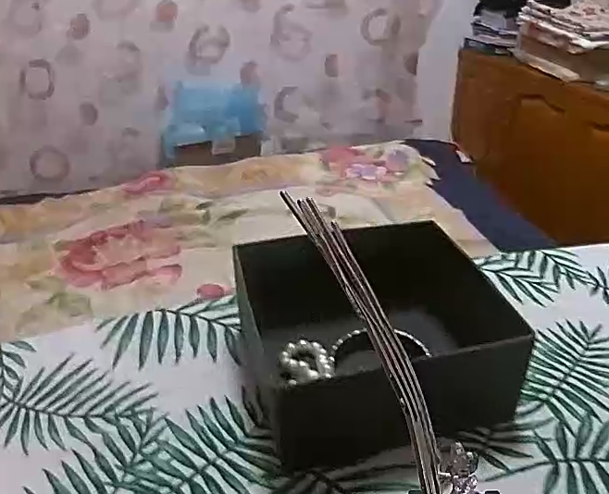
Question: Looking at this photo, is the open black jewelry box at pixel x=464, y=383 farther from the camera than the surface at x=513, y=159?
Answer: nope

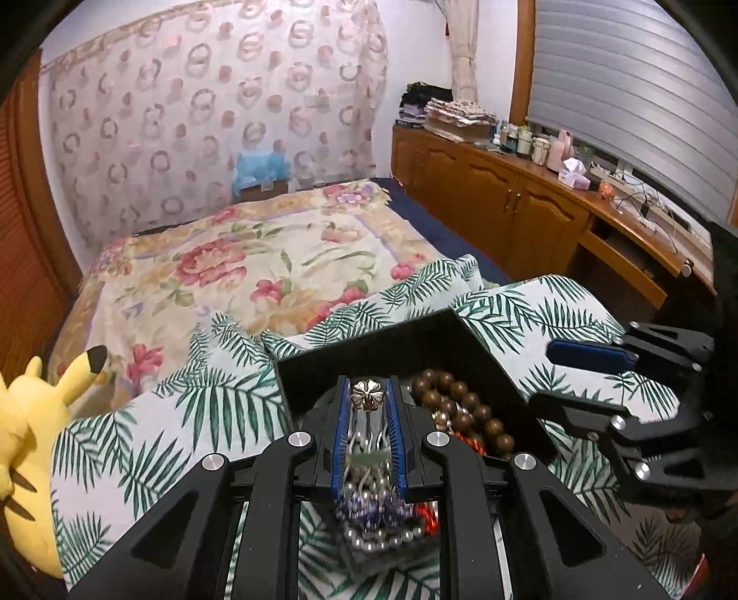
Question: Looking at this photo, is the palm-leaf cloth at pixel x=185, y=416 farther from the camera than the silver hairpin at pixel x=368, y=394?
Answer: yep

